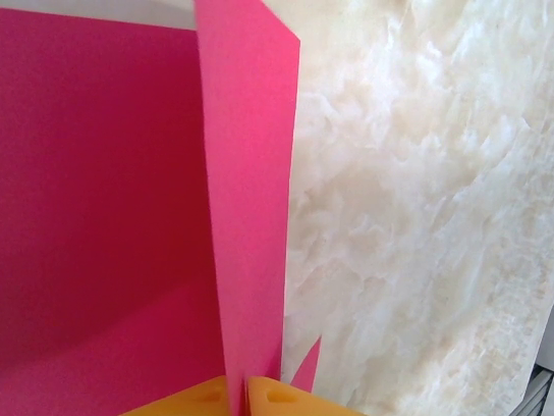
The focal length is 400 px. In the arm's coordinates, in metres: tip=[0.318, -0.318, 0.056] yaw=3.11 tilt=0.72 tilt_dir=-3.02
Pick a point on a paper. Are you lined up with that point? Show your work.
Paper: at (75, 204)
Going straight down, the gripper lands at: (170, 335)
Offset right in the picture ≈ -0.021 m
Offset up in the picture ≈ 0.042 m
Picture right, in the arm's axes = (cos(yaw), sin(yaw)) = (cos(3.11), sin(3.11)) = (-1.000, 0.032)
Picture up, in the arm's axes = (-sin(yaw), cos(yaw)) = (-0.032, -1.000)
Move = offset right × picture right + offset up × picture up = -0.021 × (-1.000, 0.032) + 0.042 × (-0.032, -1.000) = (0.020, -0.043) m
Target = tip + move = (0.318, -0.318) + (0.020, -0.043) = (0.338, -0.361) m
Length of the move = √(0.020² + (-0.043)²) = 0.047 m
Lined up (within 0.02 m)? 0.047 ≥ 0.02, so no
